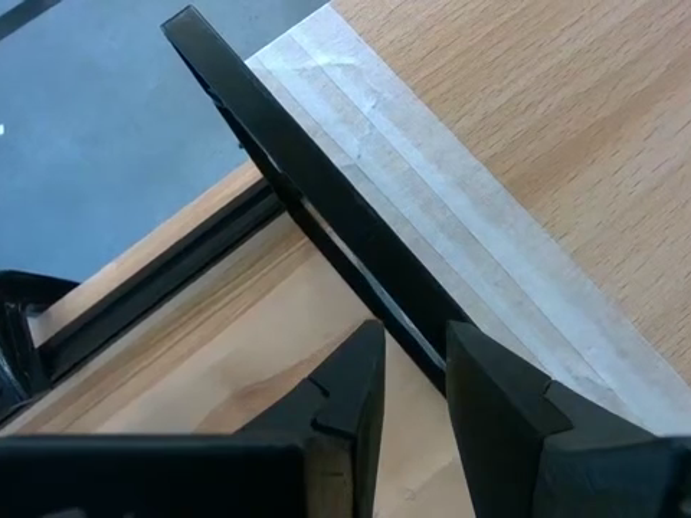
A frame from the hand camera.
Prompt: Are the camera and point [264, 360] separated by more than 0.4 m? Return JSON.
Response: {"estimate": false}

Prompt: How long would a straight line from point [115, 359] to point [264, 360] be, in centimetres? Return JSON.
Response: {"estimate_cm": 9.1}

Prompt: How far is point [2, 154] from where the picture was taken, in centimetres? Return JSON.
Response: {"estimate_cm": 122.6}

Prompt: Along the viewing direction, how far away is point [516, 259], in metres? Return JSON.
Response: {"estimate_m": 0.141}

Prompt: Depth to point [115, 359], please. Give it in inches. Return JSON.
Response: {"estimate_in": 11.6}

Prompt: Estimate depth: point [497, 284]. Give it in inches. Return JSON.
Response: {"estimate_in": 5.6}

